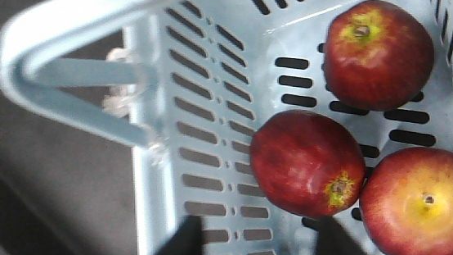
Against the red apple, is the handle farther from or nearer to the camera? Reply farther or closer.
closer

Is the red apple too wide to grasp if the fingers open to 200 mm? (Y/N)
N

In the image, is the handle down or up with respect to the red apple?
up

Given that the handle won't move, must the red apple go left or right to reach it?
left

